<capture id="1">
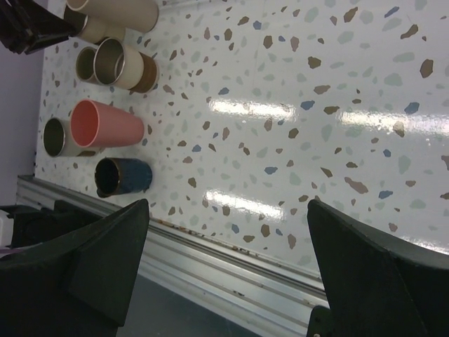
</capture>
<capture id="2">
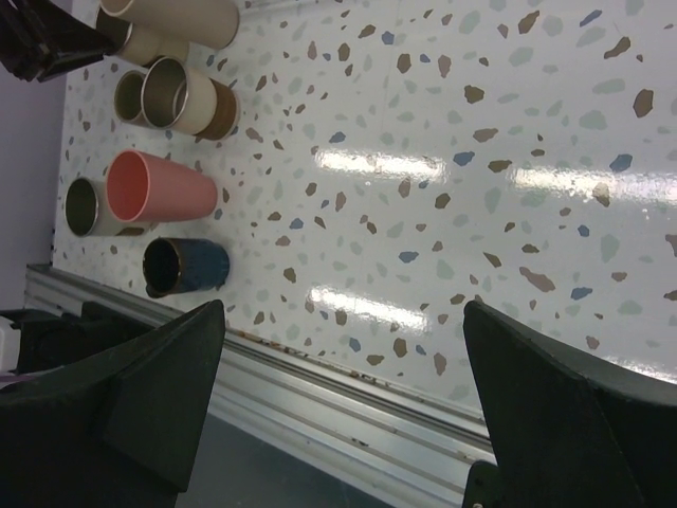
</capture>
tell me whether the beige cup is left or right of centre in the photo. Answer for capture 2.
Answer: Left
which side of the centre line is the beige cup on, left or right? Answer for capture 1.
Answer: Left
